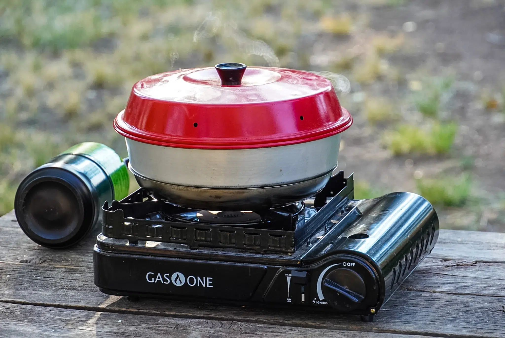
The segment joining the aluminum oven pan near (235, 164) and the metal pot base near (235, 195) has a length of 1.4 inches.
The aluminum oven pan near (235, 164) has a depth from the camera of 38.1 inches.
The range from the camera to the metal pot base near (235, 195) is 38.8 inches.
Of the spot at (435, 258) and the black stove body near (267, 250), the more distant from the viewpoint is the spot at (435, 258).
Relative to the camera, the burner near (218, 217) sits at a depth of 42.3 inches.
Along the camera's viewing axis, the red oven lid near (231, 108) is 37.7 inches out.
